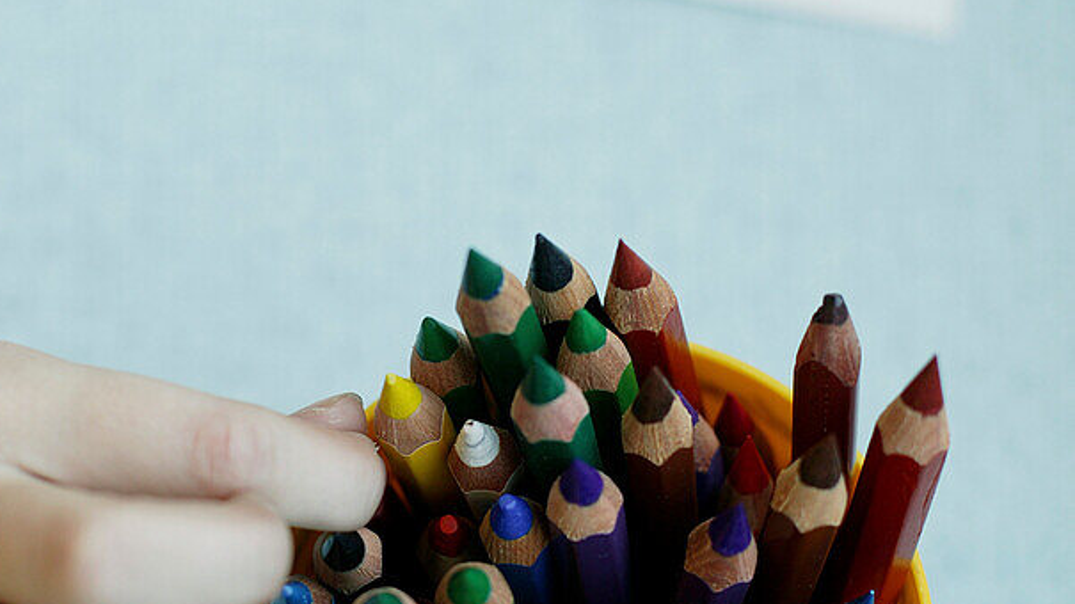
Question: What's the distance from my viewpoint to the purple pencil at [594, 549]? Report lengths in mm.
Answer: 246

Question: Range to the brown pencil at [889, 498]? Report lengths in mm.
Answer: 254

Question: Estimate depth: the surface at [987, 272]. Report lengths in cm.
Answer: 38.2

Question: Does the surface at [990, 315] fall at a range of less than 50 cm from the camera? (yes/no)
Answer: yes

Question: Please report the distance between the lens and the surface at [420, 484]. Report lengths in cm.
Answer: 26.5

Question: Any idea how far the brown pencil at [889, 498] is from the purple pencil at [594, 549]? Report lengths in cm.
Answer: 3.5

